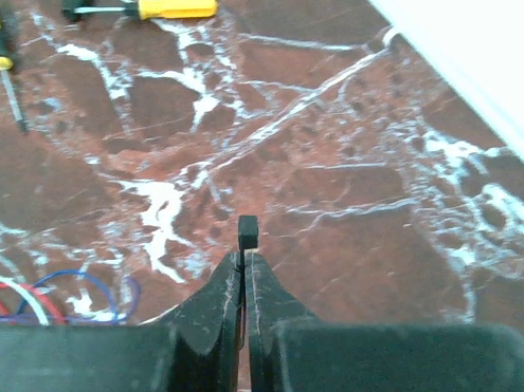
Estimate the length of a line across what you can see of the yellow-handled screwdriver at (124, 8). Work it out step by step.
Actual size ~ 13.5 cm
Edge pixels: (74, 10), (217, 6)
Size in pixels = sqrt((217 - 74)**2 + (10 - 6)**2) = 143 px
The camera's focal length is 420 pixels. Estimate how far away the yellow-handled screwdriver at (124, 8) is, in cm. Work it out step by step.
Distance from the camera = focal length * actual size / size in pixels = 420 * 13.5 / 143 = 39.7 cm
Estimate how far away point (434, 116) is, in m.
0.37
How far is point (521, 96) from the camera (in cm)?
36.8
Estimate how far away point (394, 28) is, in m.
0.42
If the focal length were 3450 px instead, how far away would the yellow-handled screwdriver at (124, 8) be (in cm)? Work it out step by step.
Distance from the camera = focal length * actual size / size in pixels = 3450 * 13.5 / 143 = 325.7 cm
